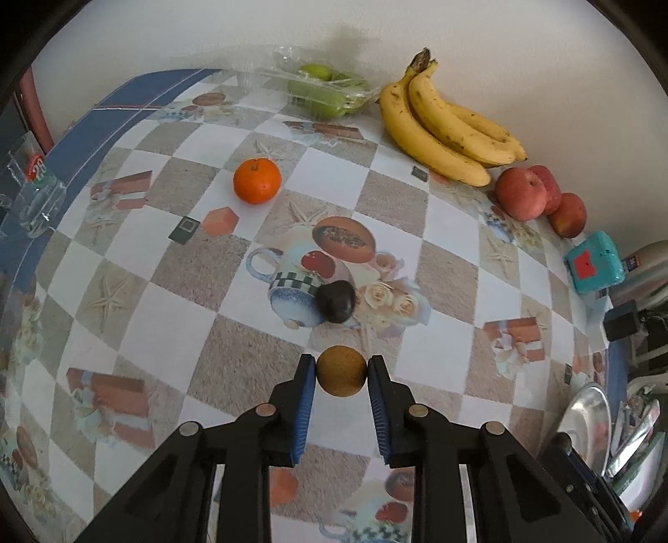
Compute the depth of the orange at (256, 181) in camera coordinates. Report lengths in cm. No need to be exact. About 17cm
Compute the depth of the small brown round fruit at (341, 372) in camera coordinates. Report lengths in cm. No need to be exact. About 11cm
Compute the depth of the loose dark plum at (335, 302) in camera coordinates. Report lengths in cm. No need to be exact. About 17cm
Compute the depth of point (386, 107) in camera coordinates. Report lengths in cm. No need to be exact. About 23cm
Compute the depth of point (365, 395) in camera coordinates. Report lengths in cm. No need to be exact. About 17cm
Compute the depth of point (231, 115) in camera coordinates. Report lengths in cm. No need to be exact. About 23cm
